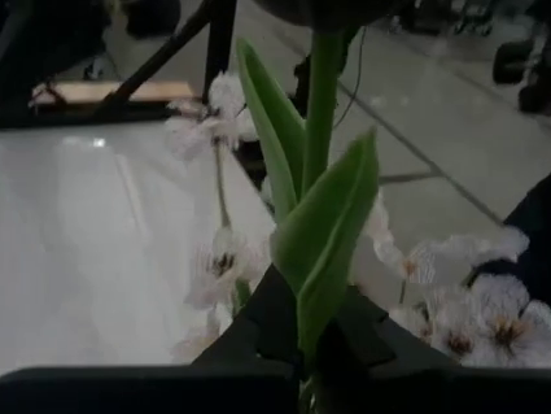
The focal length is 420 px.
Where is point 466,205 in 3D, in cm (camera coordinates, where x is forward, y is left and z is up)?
(237.8, -107.4, 0.7)

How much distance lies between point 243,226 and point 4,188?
357 mm

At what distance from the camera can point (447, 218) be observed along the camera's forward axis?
7.387 ft

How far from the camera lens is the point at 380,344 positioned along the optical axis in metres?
0.065

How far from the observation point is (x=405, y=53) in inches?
167.77

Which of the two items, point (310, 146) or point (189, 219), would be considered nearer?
point (310, 146)

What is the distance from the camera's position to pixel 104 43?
26.2 cm

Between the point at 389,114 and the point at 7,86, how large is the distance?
3117mm

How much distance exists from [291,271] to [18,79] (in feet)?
0.739

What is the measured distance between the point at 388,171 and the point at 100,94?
1930 mm

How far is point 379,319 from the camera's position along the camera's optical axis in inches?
2.87

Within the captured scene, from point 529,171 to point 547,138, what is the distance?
2.450 feet

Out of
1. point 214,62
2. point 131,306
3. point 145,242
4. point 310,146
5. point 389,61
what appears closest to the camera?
point 310,146

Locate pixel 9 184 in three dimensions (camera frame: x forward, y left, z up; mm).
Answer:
(614, 397, 33)

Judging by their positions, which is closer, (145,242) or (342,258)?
(342,258)

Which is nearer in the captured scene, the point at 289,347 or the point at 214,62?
the point at 289,347

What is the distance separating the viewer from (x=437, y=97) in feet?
11.643

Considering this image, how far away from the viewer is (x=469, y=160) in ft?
9.252

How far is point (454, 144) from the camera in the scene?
294.6 cm

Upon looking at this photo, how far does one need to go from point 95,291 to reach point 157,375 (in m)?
0.520

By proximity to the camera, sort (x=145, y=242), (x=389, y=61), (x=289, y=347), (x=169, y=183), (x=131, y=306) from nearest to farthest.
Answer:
(x=289, y=347) → (x=131, y=306) → (x=145, y=242) → (x=169, y=183) → (x=389, y=61)

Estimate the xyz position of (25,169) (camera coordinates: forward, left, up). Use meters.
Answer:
(0.649, 0.394, 0.059)

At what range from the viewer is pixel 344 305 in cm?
7.9
